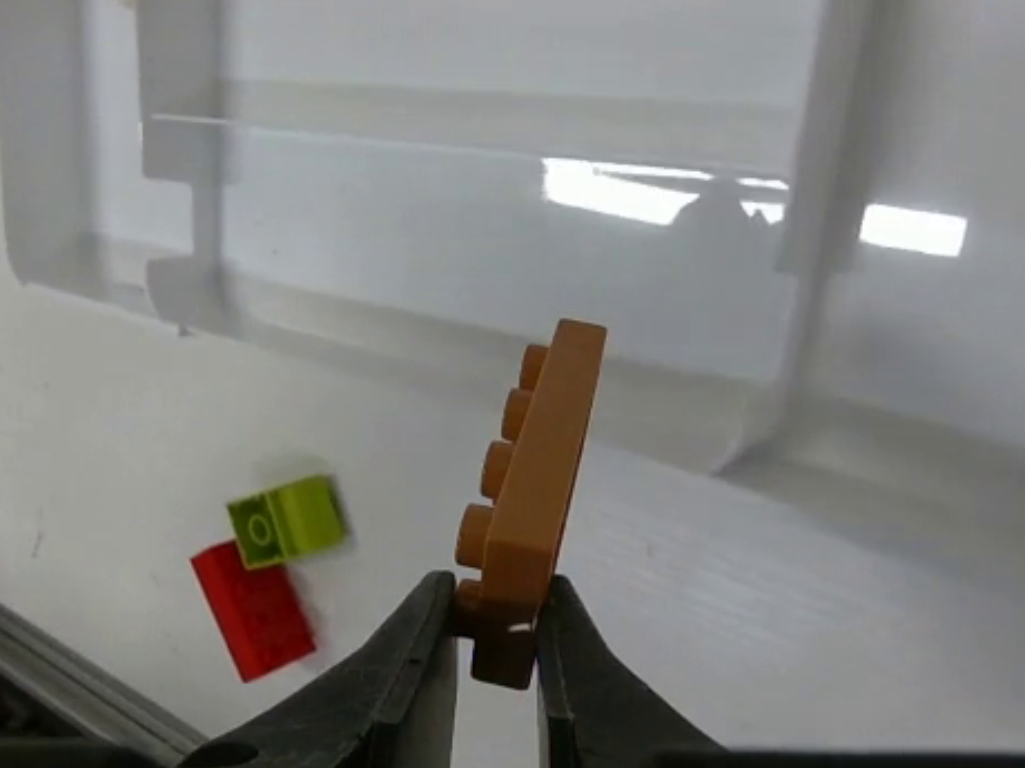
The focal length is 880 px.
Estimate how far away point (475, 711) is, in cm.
36.2
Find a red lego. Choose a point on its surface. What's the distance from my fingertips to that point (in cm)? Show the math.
Where the fingertips would meet: at (497, 593), depth ≈ 14.9 cm
Red lego: at (257, 608), depth ≈ 39.4 cm
Forward = object depth - fingertip depth = 39.4 - 14.9 = 24.5 cm
Right of the fingertips ≈ -11.8 cm
Down from the fingertips ≈ 3.9 cm
Total distance = sqrt(forward^2 + right^2 + down^2) = sqrt(24.5^2 + (-11.8)^2 + 3.9^2) = 27.5 cm
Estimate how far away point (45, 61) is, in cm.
39.8
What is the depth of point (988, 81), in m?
0.211
